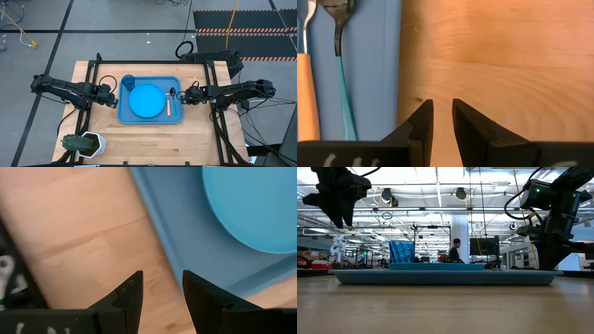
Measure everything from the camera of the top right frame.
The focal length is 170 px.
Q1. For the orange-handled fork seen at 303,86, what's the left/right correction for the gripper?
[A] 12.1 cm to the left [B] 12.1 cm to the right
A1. A

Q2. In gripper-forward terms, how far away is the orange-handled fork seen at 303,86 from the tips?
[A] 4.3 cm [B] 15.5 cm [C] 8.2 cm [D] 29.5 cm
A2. A

